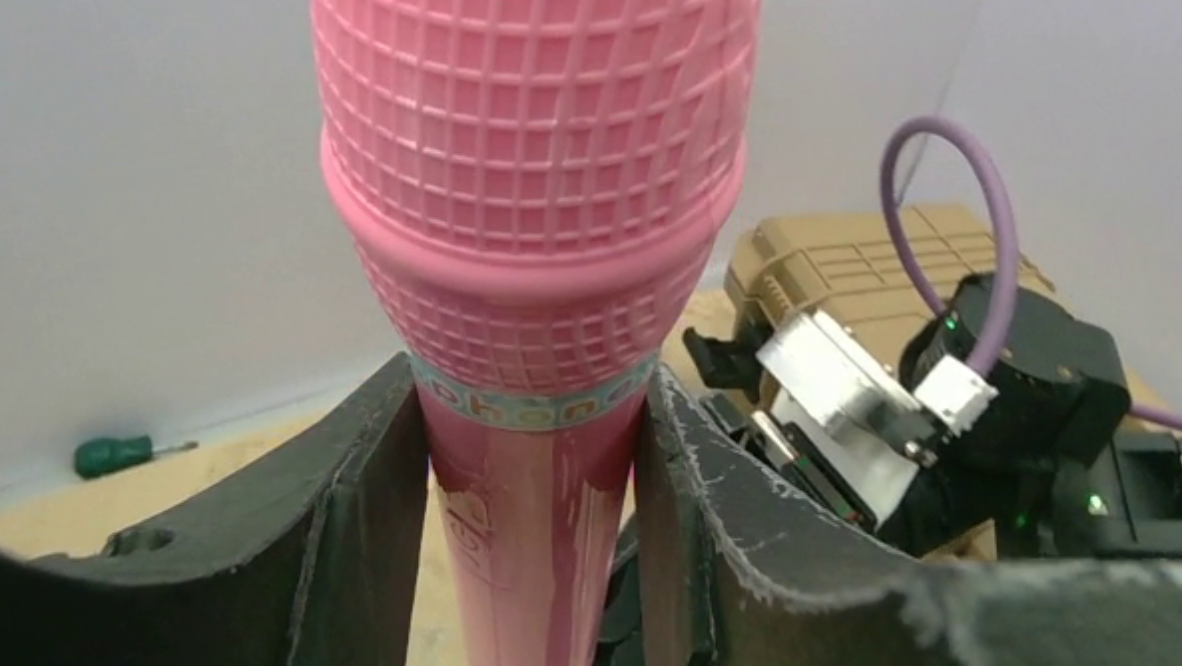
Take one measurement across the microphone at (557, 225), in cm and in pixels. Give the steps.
Real size ~ 3.9 cm
Edges: (347, 225), (720, 225)
Size in the image = 720 - 347 = 373 px
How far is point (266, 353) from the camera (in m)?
0.774
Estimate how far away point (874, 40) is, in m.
0.935
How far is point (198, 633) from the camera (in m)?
0.051
